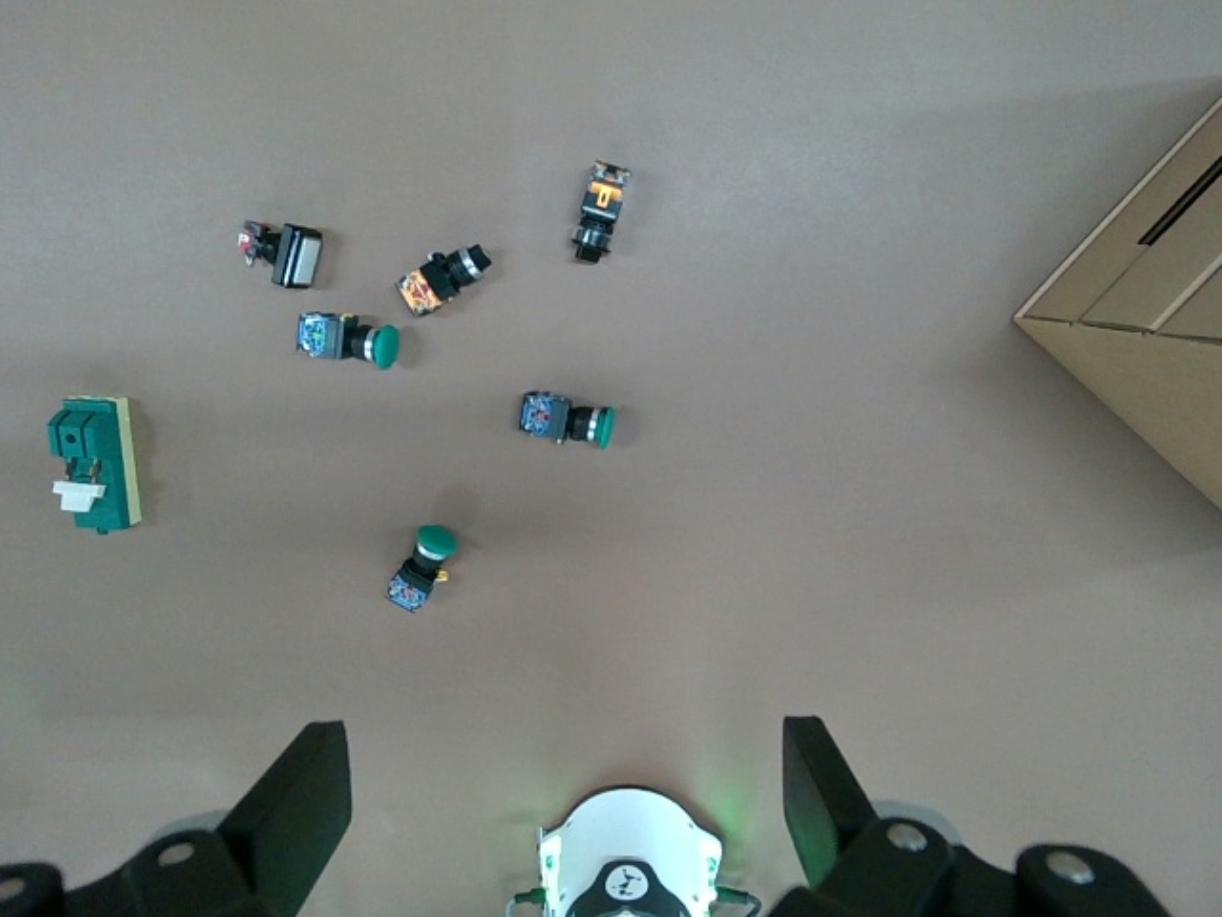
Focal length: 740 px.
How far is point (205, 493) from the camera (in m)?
0.694
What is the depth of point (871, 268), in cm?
61.9
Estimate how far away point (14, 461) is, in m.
0.692
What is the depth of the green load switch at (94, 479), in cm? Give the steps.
Physical span: about 12.2 cm
Opposite edges: (86, 398), (100, 531)
Span in pixels = sqrt((100 - 86)^2 + (531 - 398)^2) = 134 px
Depth = focal length * physical span / span in pixels = 740 * 12.2 / 134 = 67.4 cm
